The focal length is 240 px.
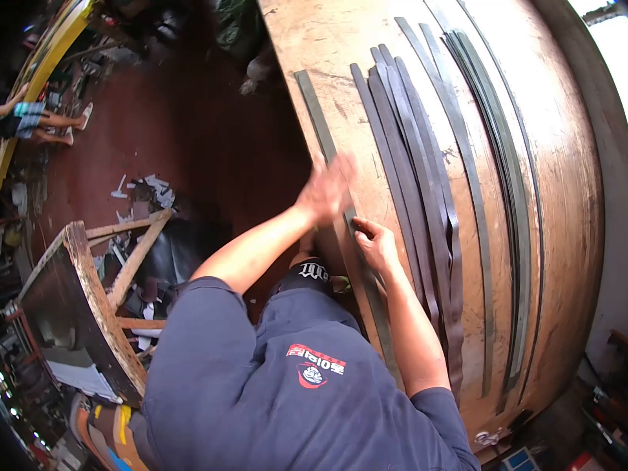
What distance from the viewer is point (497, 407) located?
0.750m

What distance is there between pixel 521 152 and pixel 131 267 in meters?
1.581

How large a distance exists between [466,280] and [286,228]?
506 mm

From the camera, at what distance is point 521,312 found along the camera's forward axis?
59.0cm

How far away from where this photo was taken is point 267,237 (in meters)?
0.417

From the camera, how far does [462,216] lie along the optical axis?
53.2cm

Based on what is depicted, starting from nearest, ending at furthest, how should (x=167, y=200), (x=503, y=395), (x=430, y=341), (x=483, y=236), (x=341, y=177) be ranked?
(x=430, y=341) < (x=341, y=177) < (x=483, y=236) < (x=503, y=395) < (x=167, y=200)

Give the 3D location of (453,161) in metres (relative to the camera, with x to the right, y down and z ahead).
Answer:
(0.344, -0.188, 0.509)

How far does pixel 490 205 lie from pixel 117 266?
2.363 metres

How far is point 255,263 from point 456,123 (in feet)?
1.869

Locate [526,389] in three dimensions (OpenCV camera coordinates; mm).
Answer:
(1227, 906, 767)

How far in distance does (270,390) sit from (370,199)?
1.470 feet

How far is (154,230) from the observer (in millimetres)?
1101

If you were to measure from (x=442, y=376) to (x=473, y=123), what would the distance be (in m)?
0.610

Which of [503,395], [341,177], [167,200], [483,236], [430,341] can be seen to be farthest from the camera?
[167,200]

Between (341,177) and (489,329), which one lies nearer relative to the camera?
(341,177)

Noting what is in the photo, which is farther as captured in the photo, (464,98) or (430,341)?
(464,98)

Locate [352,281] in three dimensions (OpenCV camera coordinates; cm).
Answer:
(9.4, 11.2, 57.6)

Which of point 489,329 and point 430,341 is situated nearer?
point 430,341

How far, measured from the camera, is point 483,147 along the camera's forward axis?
501mm

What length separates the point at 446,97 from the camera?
18.69 inches

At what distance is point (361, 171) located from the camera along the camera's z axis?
524mm

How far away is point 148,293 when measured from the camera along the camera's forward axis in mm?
1247
